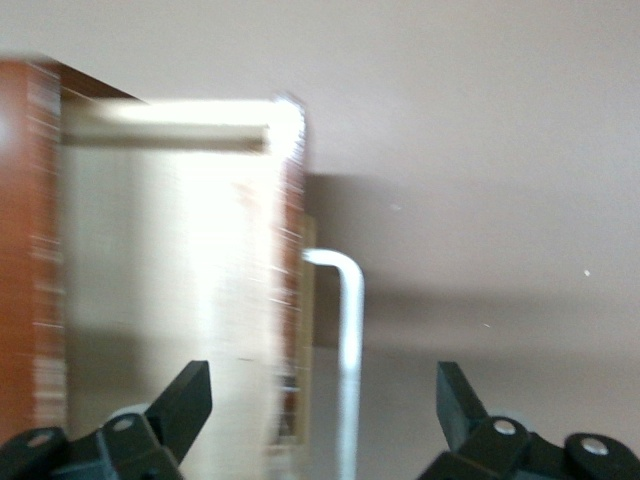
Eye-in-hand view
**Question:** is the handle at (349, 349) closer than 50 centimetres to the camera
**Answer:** yes

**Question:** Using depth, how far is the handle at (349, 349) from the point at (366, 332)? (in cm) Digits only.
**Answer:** 2.4

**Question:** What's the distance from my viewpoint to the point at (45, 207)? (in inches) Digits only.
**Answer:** 7.2

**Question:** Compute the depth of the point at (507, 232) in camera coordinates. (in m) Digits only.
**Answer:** 0.356

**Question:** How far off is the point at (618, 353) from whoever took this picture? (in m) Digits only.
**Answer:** 0.355

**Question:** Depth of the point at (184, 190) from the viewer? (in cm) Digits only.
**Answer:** 24.3

